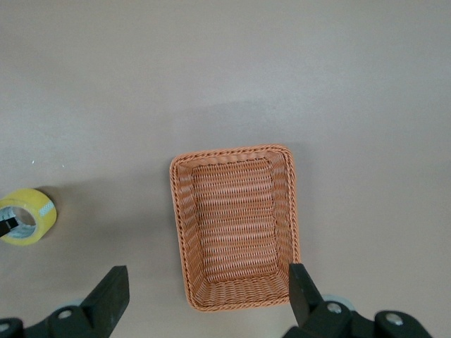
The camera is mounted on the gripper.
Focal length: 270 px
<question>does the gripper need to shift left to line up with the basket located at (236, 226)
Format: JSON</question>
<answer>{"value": false}</answer>
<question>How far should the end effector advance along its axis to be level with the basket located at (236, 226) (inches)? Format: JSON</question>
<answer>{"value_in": 16.9}</answer>
